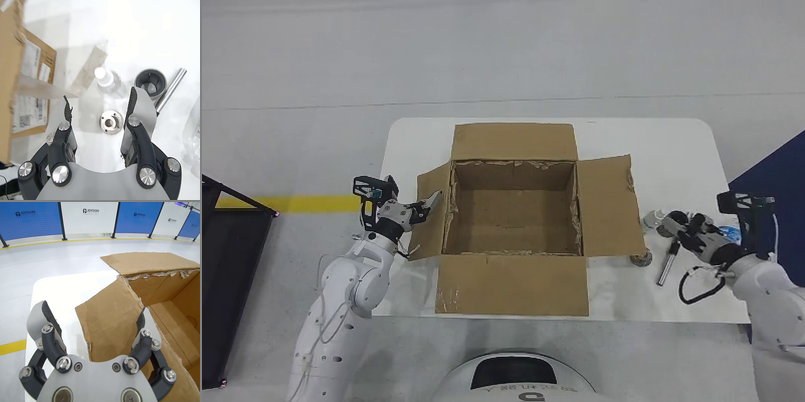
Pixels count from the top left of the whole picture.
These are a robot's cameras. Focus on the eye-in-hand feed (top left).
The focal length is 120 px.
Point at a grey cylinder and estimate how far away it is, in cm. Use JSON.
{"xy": [151, 82], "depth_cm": 22.0}
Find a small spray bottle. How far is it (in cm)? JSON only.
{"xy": [108, 81], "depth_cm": 17.0}
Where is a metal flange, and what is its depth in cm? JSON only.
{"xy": [111, 121], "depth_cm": 27.9}
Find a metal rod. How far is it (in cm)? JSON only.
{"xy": [171, 90], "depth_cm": 23.9}
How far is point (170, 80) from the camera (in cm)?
25.2
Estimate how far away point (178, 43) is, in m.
0.26
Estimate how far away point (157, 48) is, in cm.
26.8
